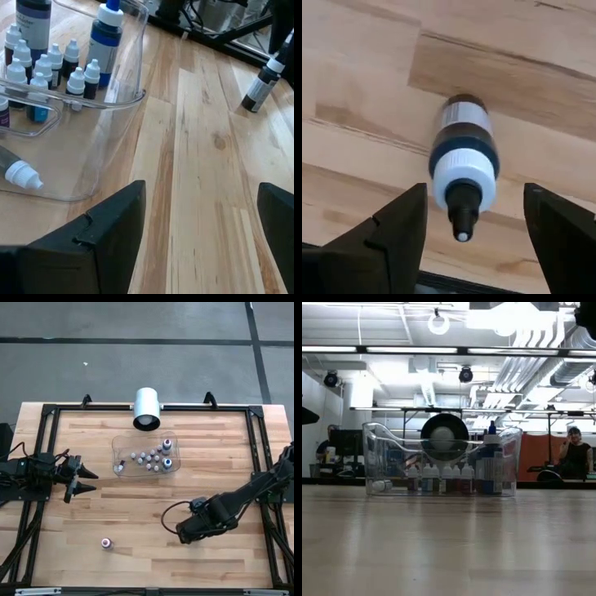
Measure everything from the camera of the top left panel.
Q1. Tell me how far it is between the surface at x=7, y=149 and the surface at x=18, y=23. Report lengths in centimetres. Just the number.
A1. 17.4

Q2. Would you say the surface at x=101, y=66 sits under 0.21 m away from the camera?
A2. no

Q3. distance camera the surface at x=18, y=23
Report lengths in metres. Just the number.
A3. 0.318

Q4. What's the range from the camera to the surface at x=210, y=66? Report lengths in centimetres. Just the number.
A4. 57.7

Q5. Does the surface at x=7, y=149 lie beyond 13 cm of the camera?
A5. yes

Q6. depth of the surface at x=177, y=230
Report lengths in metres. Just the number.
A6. 0.231

